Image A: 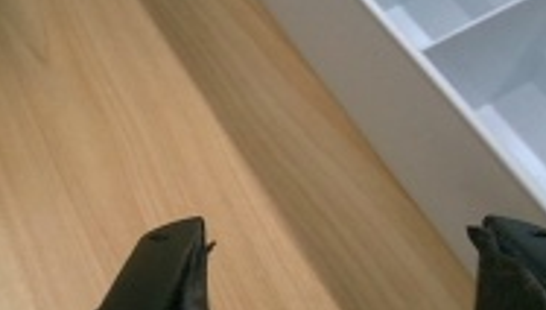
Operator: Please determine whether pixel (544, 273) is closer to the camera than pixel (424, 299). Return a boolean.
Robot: true
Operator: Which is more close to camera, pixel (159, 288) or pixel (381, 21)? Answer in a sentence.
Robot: Pixel (159, 288) is closer.
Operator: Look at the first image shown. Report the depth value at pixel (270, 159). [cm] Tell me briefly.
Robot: Estimated at 24.8 centimeters.
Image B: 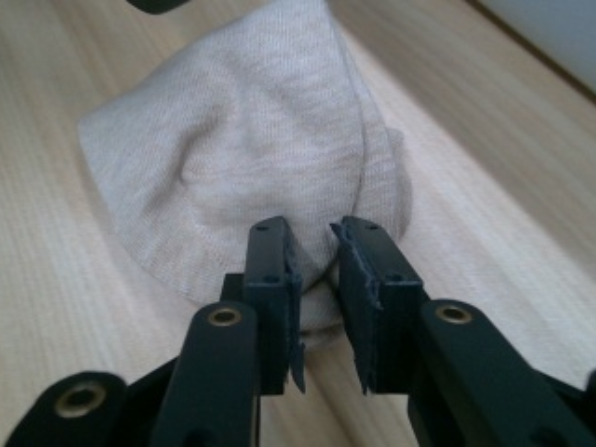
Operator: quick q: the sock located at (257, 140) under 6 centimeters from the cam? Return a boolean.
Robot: false
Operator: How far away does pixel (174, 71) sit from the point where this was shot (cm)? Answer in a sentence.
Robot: It's about 10.5 centimeters away.
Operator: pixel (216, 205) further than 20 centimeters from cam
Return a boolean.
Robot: false
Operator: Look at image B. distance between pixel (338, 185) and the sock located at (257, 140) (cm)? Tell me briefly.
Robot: roughly 2.2 centimeters
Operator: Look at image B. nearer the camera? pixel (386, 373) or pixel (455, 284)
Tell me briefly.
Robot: Pixel (386, 373), by the look of it.
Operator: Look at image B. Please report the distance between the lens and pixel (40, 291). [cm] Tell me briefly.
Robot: Approximately 12.1 centimeters.
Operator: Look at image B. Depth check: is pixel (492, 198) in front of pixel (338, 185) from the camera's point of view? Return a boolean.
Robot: false
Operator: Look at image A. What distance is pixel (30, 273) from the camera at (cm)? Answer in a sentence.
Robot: It's roughly 23.0 centimeters from the lens.
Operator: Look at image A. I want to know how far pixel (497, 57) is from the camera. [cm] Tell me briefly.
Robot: 22.4 centimeters or so.
